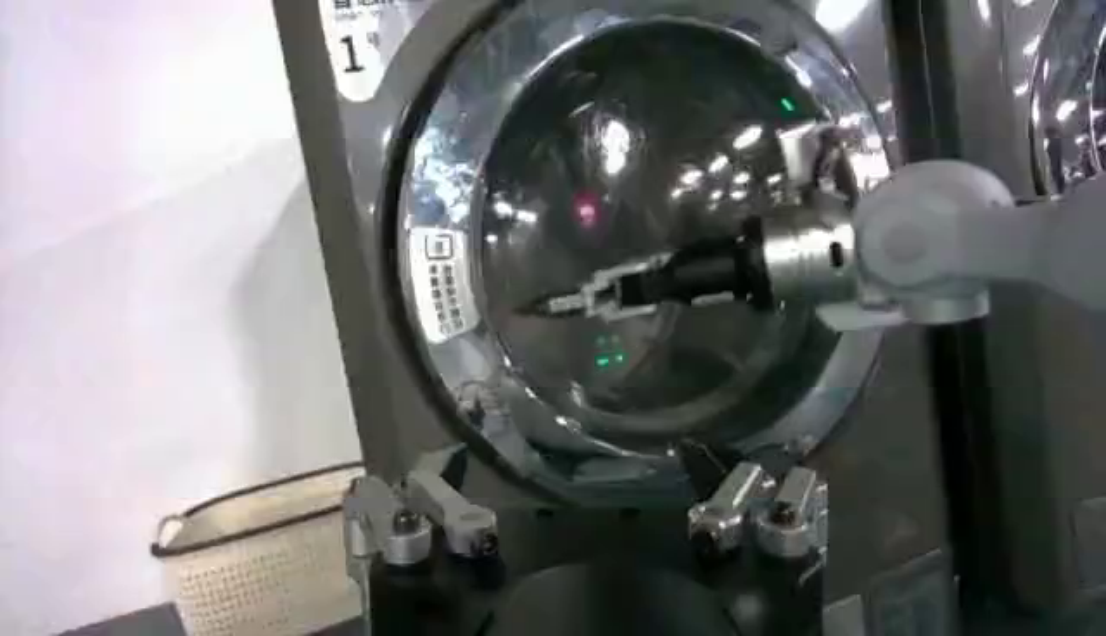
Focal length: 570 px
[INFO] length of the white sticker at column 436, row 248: 105 millimeters
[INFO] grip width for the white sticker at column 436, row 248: 53 millimeters
